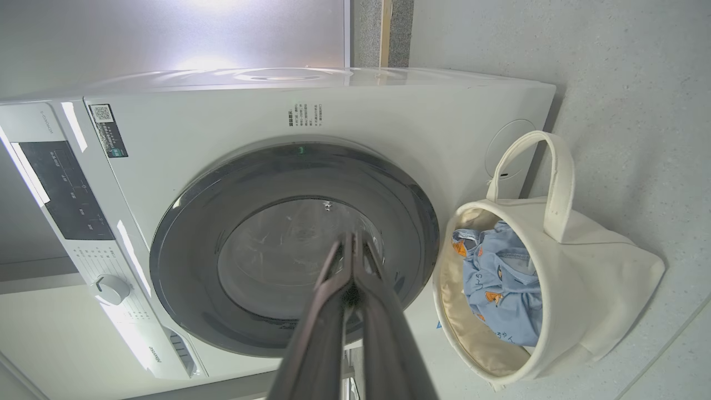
1. Depth reading at the basket located at (599, 278) (inches)? Digits only.
12.1
2. Need depth of the spot at (43, 195) from the camera. Measure in inches. Digits only.
14.0
3. Range to the door located at (294, 244) (inches)? Digits only.
19.3
4. what is distance of the spot at (566, 262) to the camera
Measure in inches. Digits only.
12.1
5. How far does the camera sit from the spot at (560, 149) (inches)? Digits only.
11.9
6. What's the 3D distance the door located at (294, 244) to the spot at (566, 262) (inches)? Digits only.
15.5
7. What's the range from the camera to the spot at (540, 177) (inches)? Digits only.
19.4
